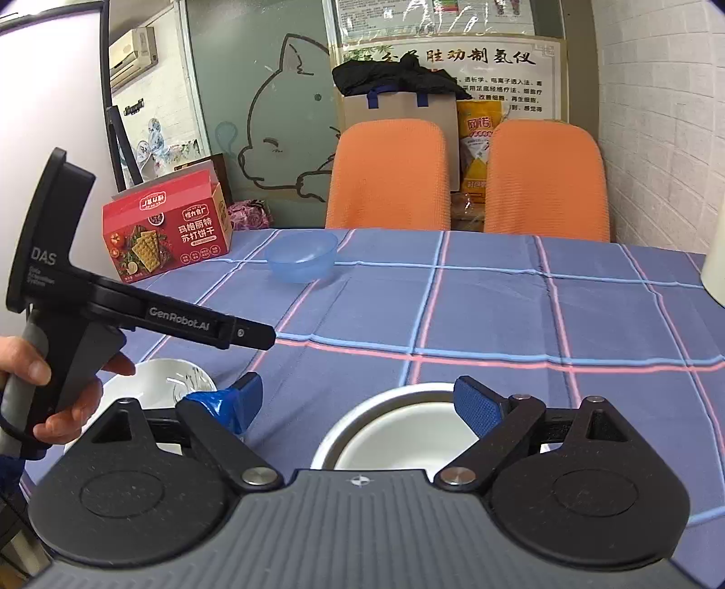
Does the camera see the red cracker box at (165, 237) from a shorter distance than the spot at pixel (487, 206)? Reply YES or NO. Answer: YES.
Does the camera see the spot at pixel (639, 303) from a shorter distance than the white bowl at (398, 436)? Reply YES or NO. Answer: NO.
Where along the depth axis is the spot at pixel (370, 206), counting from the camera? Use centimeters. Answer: About 96.3 centimeters from the camera.
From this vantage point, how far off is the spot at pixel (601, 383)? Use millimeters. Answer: 238 millimeters or so.
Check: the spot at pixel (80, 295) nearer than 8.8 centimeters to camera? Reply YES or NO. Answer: NO.
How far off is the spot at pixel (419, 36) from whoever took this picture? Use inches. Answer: The spot at pixel (419, 36) sits about 40.8 inches away.
